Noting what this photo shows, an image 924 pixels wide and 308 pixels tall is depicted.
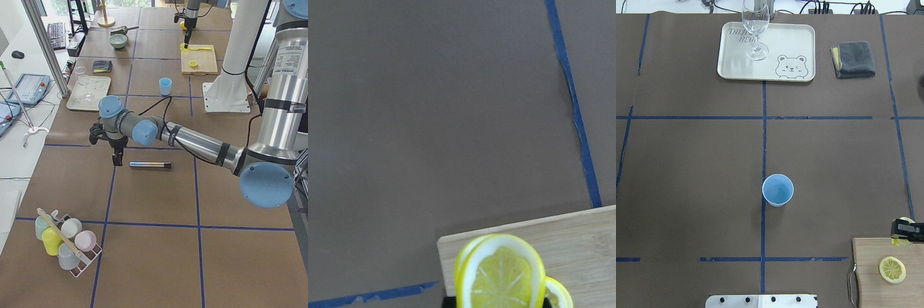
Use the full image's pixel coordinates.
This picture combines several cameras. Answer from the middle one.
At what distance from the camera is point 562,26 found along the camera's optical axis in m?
0.307

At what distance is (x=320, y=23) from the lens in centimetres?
35.0

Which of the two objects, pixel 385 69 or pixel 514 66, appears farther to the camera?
pixel 385 69

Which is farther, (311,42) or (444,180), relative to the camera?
(311,42)

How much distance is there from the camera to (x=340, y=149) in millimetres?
342

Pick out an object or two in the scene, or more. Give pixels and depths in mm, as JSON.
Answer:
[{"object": "lemon", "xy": [501, 277], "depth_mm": 137}]

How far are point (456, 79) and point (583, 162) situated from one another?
0.160 meters

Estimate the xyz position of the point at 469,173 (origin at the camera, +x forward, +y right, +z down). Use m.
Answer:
(0.318, 0.008, 0.020)

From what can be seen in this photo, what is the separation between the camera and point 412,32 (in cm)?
33.3

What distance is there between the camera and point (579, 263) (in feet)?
0.922

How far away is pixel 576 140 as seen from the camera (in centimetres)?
30.2

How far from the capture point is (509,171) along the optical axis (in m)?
0.312

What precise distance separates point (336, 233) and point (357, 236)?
2.5cm

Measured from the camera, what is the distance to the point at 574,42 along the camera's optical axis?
0.305 m

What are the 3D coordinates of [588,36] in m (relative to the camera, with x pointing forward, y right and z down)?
(0.303, 0.131, -0.122)

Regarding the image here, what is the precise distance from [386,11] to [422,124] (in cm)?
13.6

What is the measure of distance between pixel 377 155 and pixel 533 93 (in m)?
0.184
